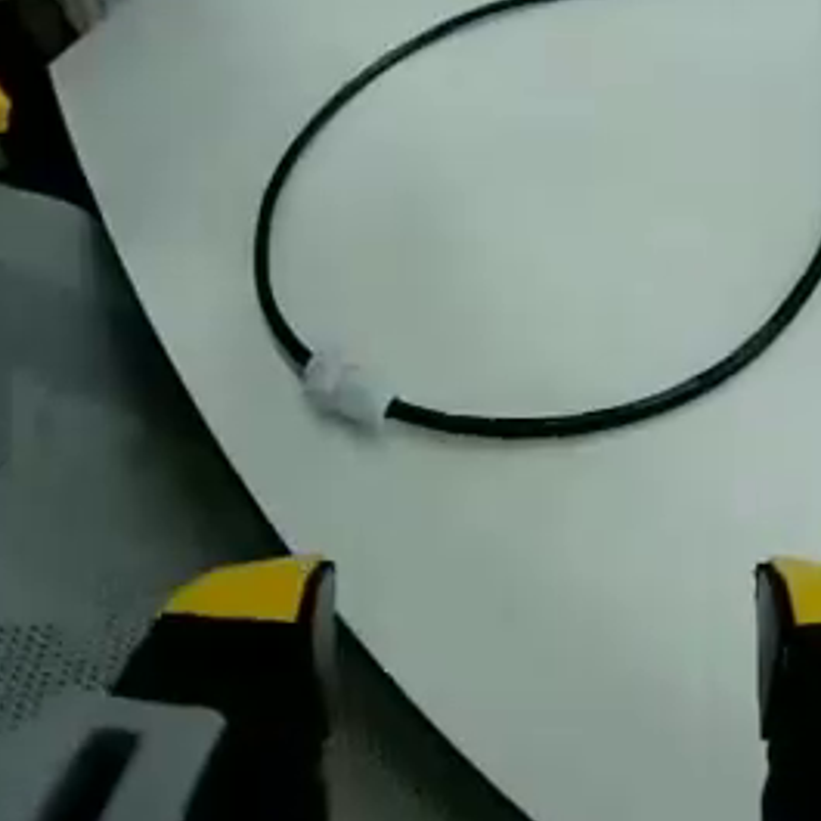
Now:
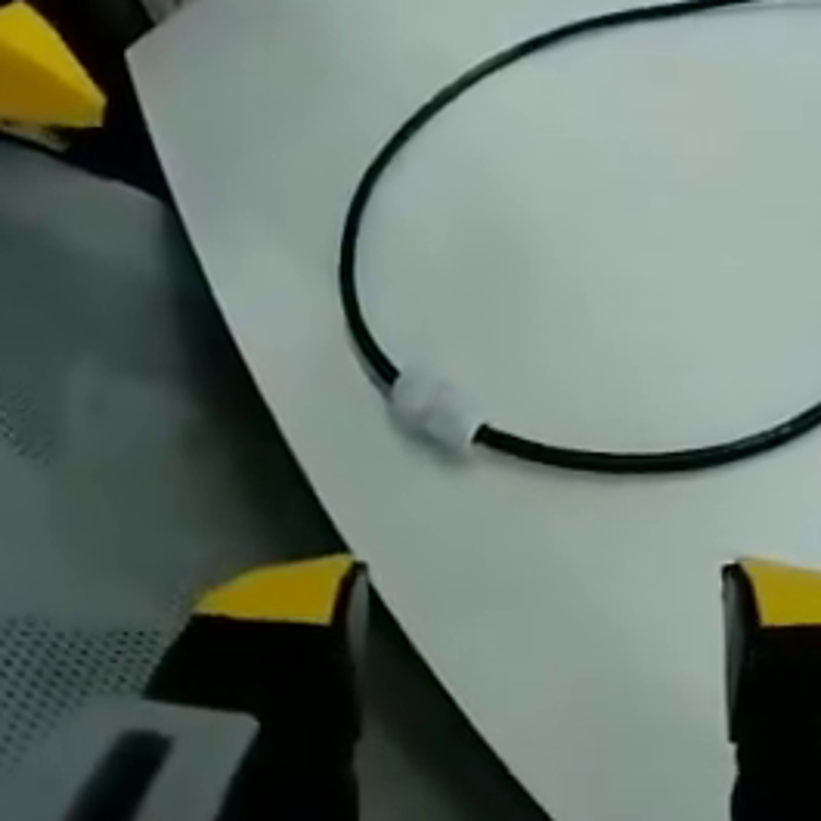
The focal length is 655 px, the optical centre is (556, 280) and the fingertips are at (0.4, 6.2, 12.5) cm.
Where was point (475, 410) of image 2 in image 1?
[385, 386]
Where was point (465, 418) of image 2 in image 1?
[375, 394]
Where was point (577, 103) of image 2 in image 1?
[488, 82]
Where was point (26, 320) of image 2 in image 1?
out of view
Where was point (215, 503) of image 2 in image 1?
[155, 507]
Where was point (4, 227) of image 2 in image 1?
out of view
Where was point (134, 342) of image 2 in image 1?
[69, 354]
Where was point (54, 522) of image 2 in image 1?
out of view
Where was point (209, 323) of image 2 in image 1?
[136, 328]
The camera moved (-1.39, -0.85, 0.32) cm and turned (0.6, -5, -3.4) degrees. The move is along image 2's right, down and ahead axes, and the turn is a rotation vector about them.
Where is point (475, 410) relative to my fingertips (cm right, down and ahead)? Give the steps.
In image 1: (385, 386)
Lens distortion: too large to triangulate
Estimated depth ~ 21.7 cm
Right of the camera = (x - centre x) * depth / focal length = (475 - 556) * 21.7 / 655 = -2.7 cm
Down from the camera = (y - centre y) * depth / focal length = (410 - 280) * 21.7 / 655 = 4.3 cm
From the fingertips = (right, down, depth) - fingertips = (-2.7, 4.3, 21.7) - (0.4, 6.2, 12.5) = (-3.1, -1.9, 9.2) cm
Is that point where the fingertips would close? no
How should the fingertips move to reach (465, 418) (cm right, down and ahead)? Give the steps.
In image 1: (375, 394)
Lens distortion: too large to triangulate
Estimated depth ~ 21.1 cm
Right of the camera = (x - centre x) * depth / focal length = (465 - 556) * 21.1 / 655 = -2.9 cm
Down from the camera = (y - centre y) * depth / focal length = (418 - 280) * 21.1 / 655 = 4.4 cm
From the fingertips = (right, down, depth) - fingertips = (-2.9, 4.4, 21.1) - (0.4, 6.2, 12.5) = (-3.3, -1.8, 8.6) cm
Is that point where the fingertips would close? no
